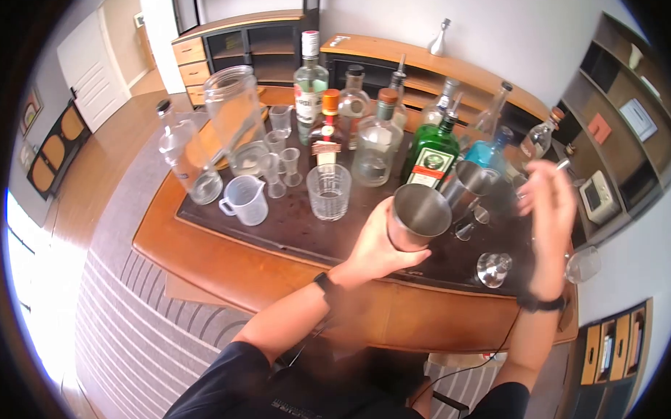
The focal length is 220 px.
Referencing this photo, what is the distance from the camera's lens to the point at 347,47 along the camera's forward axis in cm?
117.3

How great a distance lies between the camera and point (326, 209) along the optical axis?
0.423m

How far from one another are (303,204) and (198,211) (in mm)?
272

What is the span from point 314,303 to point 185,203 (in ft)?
1.381

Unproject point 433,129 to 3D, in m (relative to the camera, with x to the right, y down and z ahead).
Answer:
(0.188, -0.158, 0.386)

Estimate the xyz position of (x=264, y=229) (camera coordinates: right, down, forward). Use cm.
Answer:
(-15.4, 4.3, 46.7)

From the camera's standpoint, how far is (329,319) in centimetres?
36.6

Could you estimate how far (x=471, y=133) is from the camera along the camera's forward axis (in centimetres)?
48.4

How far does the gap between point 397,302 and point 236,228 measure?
0.376 meters

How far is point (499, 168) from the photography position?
1.255 ft

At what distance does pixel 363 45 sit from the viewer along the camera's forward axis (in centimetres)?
120.6

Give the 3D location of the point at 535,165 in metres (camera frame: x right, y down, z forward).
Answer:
(0.232, -0.052, 0.180)

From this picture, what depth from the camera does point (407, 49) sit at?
1.244m

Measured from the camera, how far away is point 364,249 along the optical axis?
33.1 cm

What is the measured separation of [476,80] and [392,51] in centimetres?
64.7

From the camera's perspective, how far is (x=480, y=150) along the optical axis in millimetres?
385

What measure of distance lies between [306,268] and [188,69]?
6.687 ft
